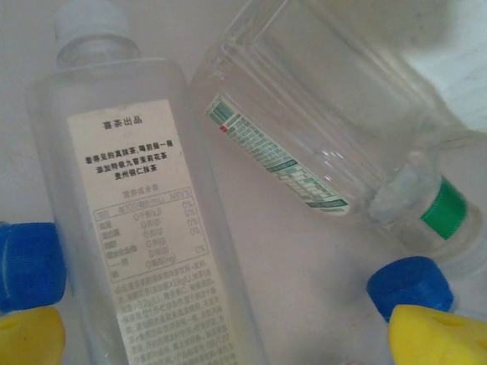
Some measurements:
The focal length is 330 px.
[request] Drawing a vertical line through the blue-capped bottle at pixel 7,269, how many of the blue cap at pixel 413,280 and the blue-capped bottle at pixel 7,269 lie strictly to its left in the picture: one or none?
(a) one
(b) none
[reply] (b) none
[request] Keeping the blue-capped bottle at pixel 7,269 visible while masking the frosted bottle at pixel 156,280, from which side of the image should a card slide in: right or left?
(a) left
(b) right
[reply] (b) right
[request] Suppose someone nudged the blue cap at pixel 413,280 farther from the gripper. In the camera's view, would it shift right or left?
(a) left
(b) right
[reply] (b) right
